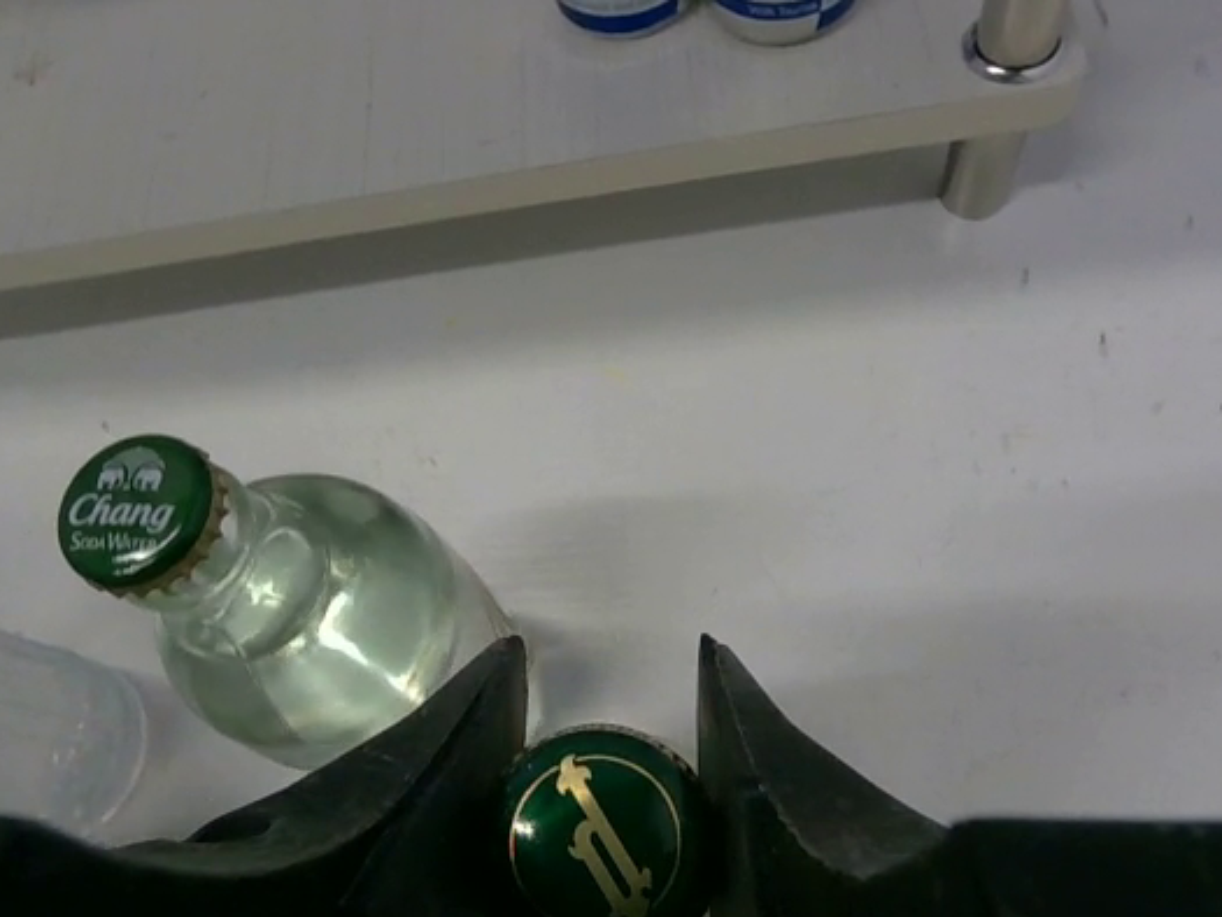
The span of the green-and-gold cap at column 145, row 506 from edge to edge is 3 cm.
The camera sees the green-and-gold cap at column 145, row 506 at a depth of 15 cm.
